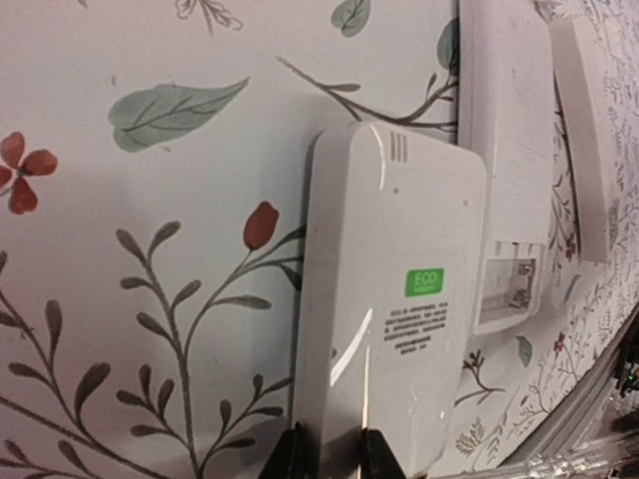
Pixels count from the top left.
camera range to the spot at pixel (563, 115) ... 178 millimetres
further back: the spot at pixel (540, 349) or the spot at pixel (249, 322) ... the spot at pixel (540, 349)
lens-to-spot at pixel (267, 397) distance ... 95 millimetres
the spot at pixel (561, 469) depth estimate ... 95 millimetres
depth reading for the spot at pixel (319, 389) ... 86 millimetres
